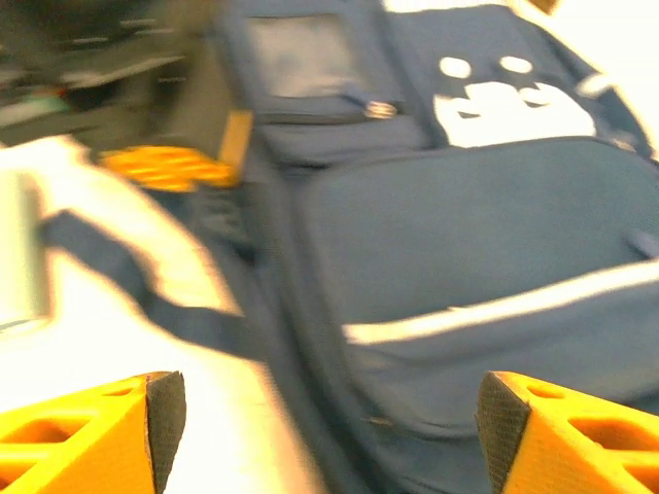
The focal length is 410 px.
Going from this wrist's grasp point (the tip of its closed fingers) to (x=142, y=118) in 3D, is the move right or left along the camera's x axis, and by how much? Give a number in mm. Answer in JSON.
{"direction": "left", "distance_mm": 70}

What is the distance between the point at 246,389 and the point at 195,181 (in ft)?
0.379

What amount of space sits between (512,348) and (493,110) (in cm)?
18.4

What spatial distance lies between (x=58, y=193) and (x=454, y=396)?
0.888ft

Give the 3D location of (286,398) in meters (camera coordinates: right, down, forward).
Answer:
(-0.021, 0.079, 0.206)

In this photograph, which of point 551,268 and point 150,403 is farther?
point 551,268

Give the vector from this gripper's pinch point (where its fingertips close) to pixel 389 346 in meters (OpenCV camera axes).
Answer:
(0.029, 0.014, 0.097)

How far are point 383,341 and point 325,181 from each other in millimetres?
95

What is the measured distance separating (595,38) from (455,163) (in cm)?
46.8

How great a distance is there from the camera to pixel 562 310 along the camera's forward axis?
20.9cm

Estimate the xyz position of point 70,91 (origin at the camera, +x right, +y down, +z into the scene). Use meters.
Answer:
(-0.090, -0.054, 0.141)

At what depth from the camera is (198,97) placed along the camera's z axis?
0.173 m

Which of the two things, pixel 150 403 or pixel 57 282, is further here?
pixel 57 282

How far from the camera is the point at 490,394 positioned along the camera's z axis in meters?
0.088

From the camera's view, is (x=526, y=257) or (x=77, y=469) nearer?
(x=77, y=469)

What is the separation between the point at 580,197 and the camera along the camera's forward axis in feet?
0.830

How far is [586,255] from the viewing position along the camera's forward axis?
229 millimetres

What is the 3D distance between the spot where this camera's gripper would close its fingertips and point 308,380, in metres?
0.115

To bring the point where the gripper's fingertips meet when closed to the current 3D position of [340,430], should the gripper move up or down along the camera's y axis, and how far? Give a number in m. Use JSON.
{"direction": "down", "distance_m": 0.055}

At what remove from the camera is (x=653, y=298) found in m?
0.217

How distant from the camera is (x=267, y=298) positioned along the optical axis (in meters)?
0.220

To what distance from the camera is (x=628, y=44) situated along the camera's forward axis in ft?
1.689

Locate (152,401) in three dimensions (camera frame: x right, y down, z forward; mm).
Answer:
(-35, 32, 81)

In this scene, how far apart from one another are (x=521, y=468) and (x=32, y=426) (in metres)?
0.088

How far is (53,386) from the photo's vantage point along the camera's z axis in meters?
0.208

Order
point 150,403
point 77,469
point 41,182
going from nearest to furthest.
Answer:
point 77,469 → point 150,403 → point 41,182

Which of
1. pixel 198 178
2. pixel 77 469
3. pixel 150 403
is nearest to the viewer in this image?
pixel 77 469
